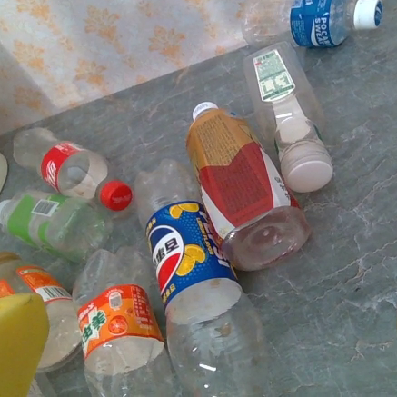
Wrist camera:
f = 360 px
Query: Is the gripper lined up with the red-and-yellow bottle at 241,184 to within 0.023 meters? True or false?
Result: false
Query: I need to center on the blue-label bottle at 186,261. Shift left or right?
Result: For the blue-label bottle at 186,261, it's left.
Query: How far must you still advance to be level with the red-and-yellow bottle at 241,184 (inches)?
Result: Estimated 6 inches.
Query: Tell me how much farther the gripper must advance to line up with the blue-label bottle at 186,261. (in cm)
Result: Estimated 13 centimeters.
